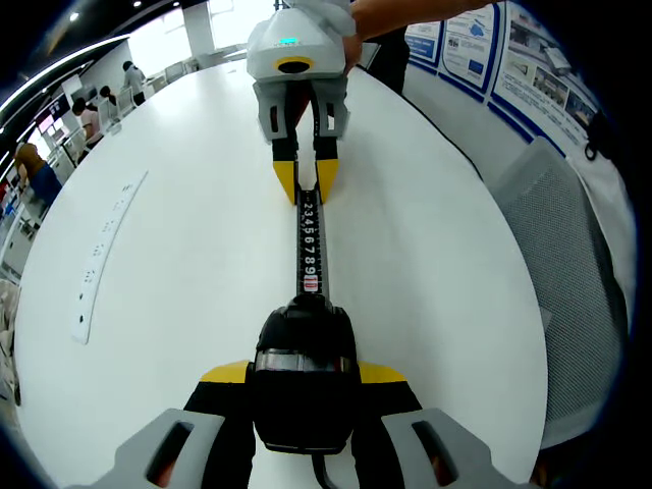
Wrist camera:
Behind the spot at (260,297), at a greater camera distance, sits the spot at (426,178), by 8.1 cm.
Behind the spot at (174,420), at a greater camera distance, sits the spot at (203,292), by 12.8 cm.
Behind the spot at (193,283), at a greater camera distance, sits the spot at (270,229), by 2.9 cm.
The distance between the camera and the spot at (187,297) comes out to 17.2 cm.
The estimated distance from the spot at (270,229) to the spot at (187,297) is 10.3 cm.
